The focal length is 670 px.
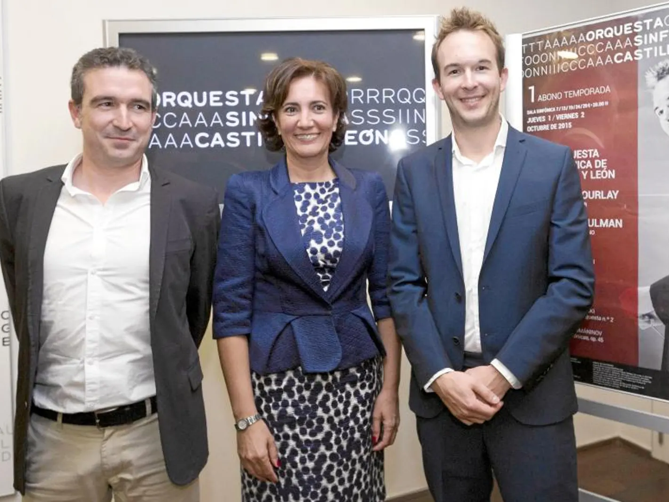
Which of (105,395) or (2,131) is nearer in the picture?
(105,395)

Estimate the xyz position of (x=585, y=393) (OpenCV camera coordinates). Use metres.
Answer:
(1.47, 0.83, 3.88)

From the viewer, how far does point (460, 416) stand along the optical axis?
1.72 meters

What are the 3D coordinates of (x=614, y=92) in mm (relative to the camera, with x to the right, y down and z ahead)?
(852, -481, 2022)

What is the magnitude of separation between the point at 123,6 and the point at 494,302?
2033 mm

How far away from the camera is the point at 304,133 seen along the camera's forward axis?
1.87 m

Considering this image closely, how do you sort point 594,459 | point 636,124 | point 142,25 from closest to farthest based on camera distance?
point 636,124, point 142,25, point 594,459

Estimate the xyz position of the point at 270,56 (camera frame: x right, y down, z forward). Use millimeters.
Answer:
(-232, -707, 2440)

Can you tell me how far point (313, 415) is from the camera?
1.84 metres

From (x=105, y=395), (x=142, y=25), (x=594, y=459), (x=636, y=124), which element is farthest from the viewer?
(x=594, y=459)

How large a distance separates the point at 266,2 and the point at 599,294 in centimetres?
194

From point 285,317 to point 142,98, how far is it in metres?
0.70

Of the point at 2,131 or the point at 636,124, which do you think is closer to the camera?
the point at 636,124

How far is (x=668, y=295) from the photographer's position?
6.31ft

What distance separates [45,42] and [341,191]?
1.49m

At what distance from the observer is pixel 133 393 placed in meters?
1.71

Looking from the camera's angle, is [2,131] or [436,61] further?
[2,131]

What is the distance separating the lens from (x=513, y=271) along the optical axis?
5.66ft

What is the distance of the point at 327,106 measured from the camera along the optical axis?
191 centimetres

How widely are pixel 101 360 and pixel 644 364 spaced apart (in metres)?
1.54

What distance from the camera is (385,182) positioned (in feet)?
8.43

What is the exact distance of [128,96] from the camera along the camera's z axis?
1.73m

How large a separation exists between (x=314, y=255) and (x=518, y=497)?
2.72 ft
